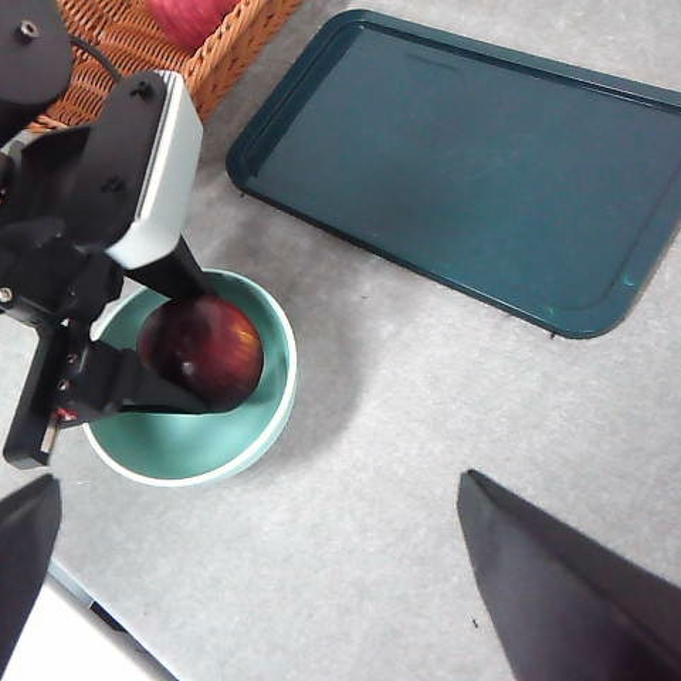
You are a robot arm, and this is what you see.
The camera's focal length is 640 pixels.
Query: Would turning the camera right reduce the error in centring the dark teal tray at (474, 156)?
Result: yes
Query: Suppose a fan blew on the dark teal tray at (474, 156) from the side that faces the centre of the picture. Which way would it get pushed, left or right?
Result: right
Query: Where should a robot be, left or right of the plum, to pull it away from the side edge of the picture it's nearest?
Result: right
